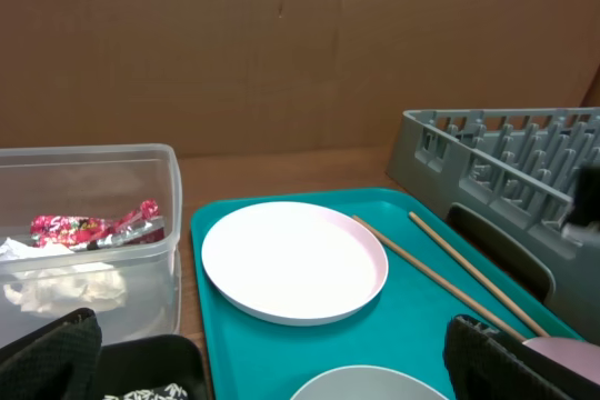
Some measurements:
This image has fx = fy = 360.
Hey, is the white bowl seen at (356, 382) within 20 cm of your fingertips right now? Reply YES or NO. YES
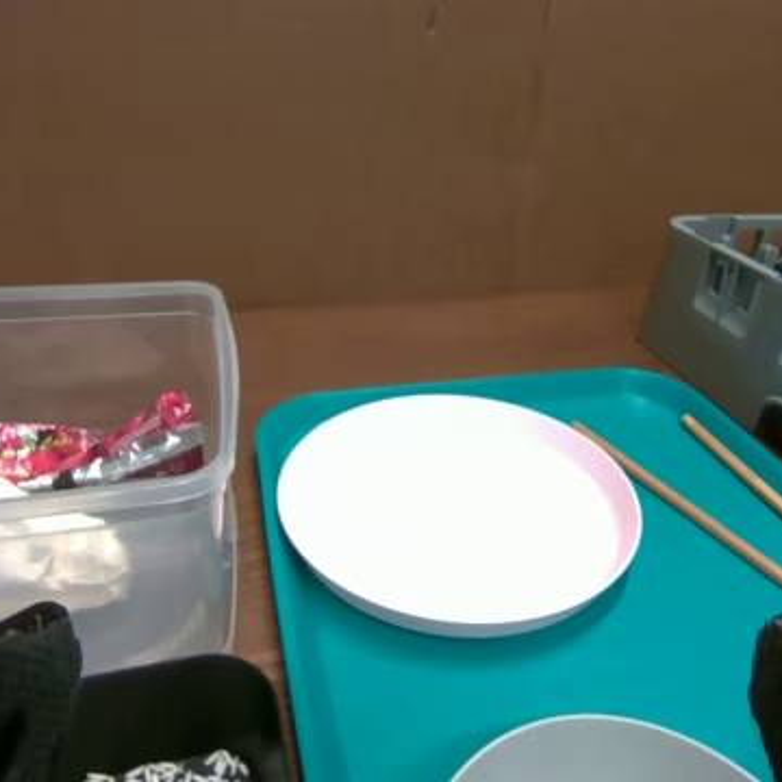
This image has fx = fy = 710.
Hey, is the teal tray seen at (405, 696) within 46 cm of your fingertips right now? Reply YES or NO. YES
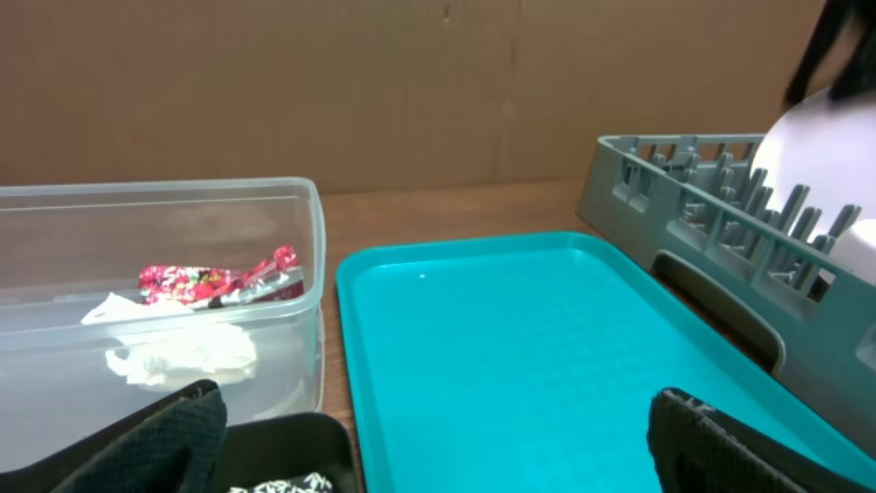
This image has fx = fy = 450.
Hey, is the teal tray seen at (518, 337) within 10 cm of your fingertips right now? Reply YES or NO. NO
